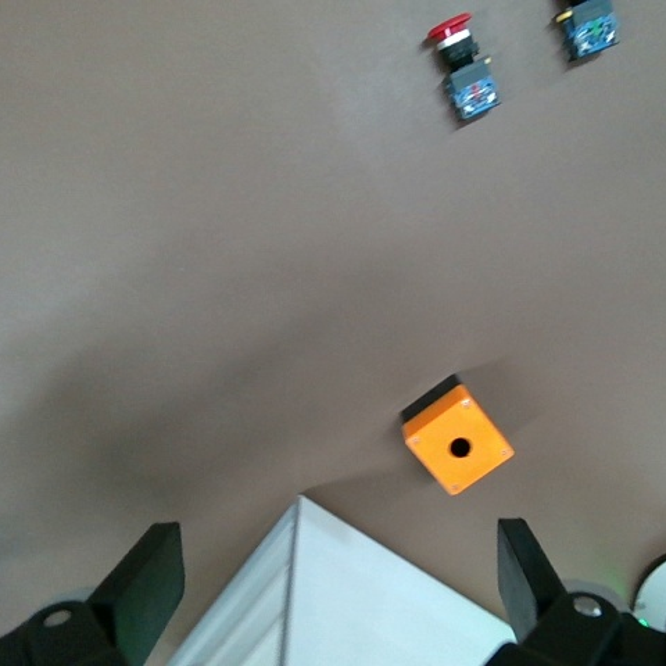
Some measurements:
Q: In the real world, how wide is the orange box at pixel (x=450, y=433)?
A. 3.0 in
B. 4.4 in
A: A
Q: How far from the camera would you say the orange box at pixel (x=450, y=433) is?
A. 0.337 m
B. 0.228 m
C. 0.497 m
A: C
